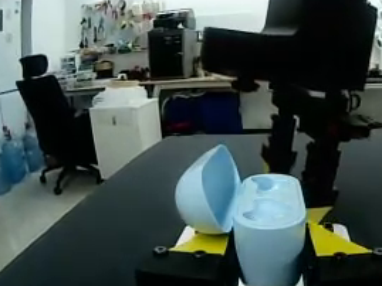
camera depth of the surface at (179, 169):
493 millimetres.
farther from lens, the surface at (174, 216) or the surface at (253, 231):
The surface at (174, 216).
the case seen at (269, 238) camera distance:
93 millimetres.
